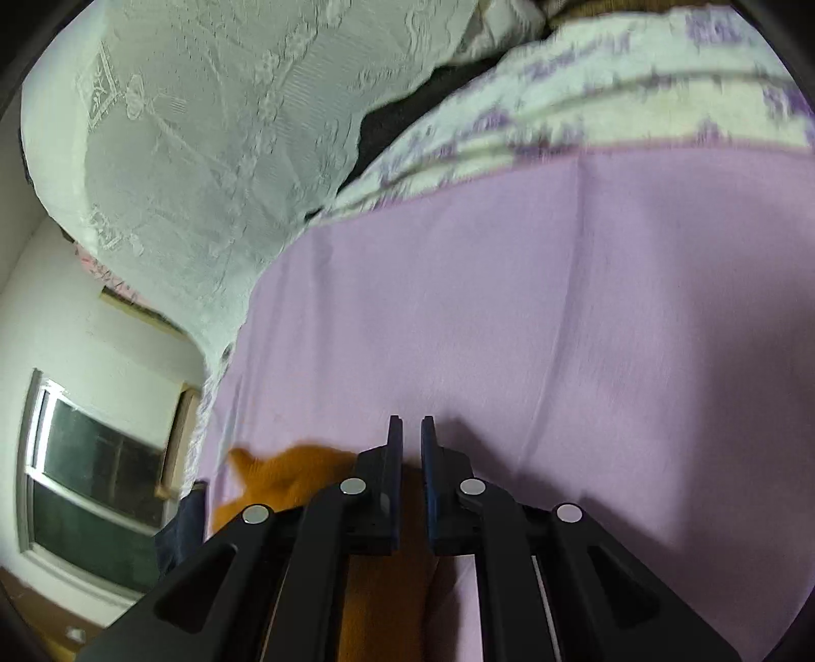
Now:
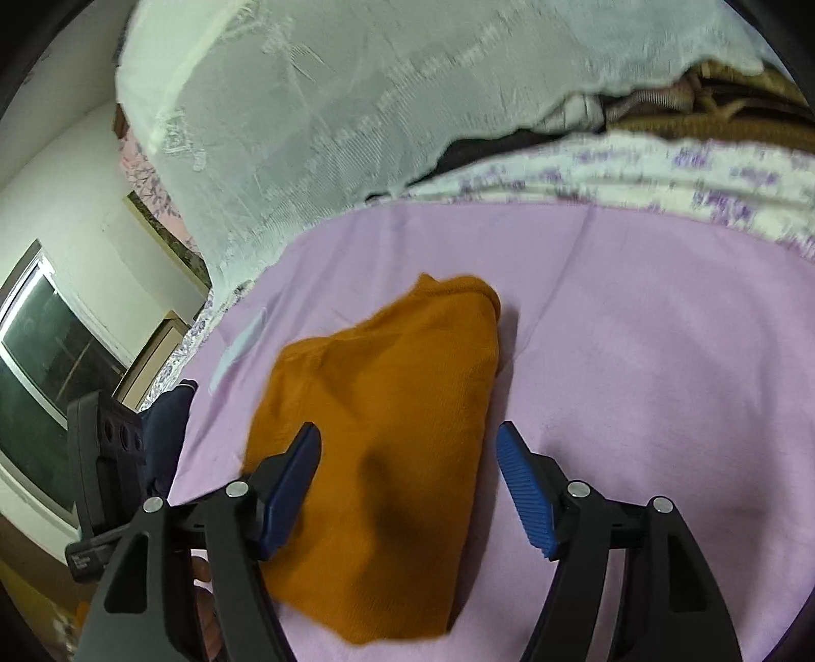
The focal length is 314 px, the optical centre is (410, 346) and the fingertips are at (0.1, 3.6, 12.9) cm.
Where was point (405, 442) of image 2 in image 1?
out of view
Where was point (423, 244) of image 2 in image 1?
[348, 288]
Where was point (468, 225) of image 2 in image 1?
[395, 243]
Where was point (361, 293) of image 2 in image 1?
[296, 379]
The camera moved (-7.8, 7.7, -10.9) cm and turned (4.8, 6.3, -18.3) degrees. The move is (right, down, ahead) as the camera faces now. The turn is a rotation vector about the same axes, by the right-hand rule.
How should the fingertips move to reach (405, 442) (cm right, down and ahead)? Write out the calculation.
Match in image 1: out of view, so can't triangulate
Depth by eye ≈ 14.6 cm
Right of the camera = (x - centre x) × depth / focal length = (405 - 410) × 14.6 / 314 = -0.2 cm
Down from the camera = (y - centre y) × depth / focal length = (442 - 346) × 14.6 / 314 = 4.5 cm
Offset = (right, down, depth) - fingertips = (-0.2, 4.5, 14.6) - (0.1, 3.6, 12.9) = (-0.3, 0.9, 1.7) cm
Is that point where the fingertips would close? maybe
